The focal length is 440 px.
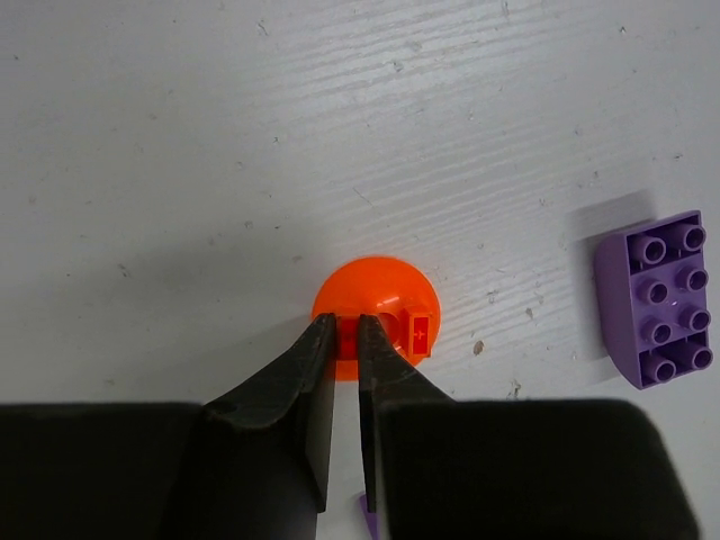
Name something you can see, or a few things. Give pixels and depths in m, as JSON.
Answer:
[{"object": "round orange lego", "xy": [377, 295], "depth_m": 0.152}, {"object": "purple brick", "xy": [658, 298], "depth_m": 0.157}]

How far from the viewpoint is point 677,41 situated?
0.523ft

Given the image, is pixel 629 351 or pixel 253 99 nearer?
pixel 253 99

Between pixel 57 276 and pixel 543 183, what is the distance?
172mm

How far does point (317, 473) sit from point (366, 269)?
8.1 cm

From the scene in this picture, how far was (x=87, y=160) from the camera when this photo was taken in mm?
137

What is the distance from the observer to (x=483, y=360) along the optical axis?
0.572 feet

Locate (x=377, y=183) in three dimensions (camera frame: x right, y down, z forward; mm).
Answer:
(5, -32, 153)

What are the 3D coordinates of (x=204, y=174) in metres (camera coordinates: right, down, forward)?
(-0.052, -0.033, 0.144)

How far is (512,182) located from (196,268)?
11.6 cm

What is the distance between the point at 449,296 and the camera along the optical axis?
0.546 ft

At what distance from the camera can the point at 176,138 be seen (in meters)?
0.140

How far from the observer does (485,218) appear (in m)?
0.162

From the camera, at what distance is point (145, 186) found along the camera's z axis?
0.464 ft

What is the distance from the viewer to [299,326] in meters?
0.160

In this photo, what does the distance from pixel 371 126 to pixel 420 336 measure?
0.241 ft

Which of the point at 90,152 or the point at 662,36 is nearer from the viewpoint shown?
the point at 90,152
